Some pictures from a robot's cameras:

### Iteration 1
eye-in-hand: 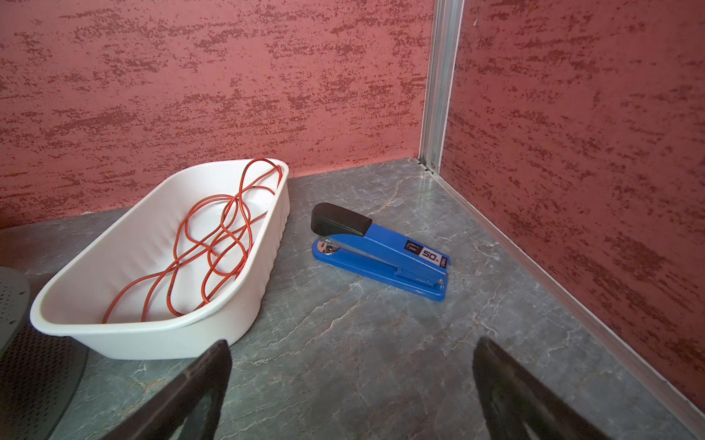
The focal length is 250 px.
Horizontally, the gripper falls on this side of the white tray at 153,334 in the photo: right
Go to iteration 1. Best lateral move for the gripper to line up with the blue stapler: right.

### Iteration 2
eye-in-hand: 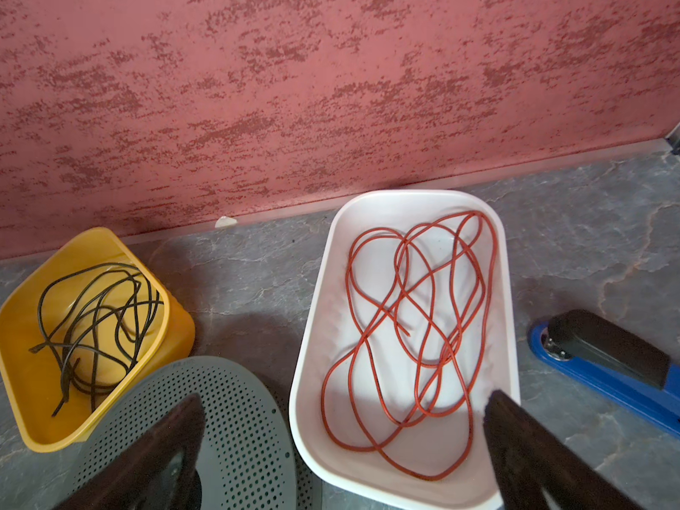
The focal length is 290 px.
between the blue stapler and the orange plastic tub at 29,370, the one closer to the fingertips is the blue stapler.
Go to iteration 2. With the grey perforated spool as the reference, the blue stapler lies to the right in the picture.
